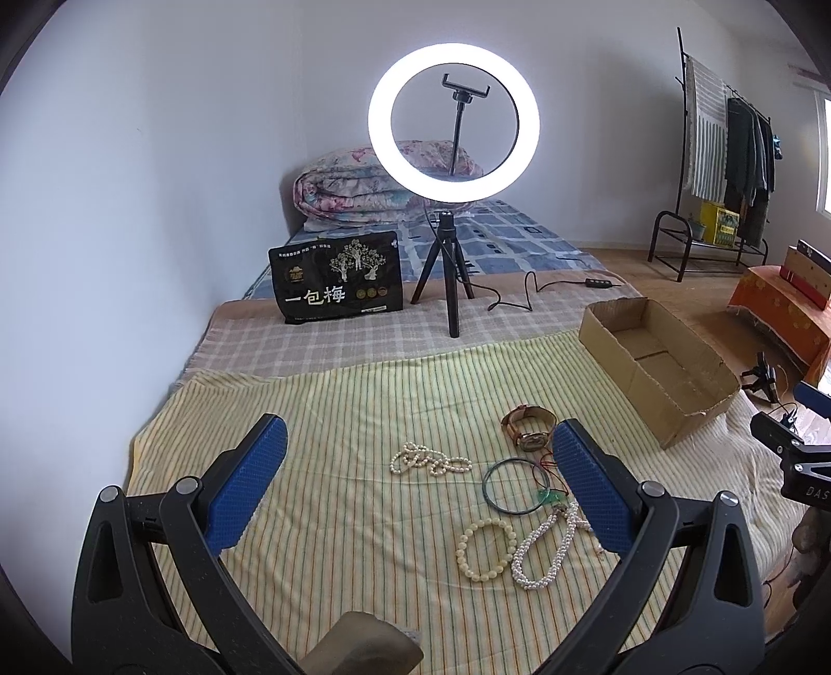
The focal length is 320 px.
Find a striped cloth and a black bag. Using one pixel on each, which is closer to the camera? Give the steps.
Striped cloth: at (342, 535), depth ≈ 24.9 cm
Black bag: at (338, 277), depth ≈ 55.4 cm
Comparison: 24.9 < 55.4
Closer: striped cloth
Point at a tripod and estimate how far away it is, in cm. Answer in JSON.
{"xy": [445, 244], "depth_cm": 51.4}
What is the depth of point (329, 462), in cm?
32.1
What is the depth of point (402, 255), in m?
0.88
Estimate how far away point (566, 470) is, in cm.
8.9
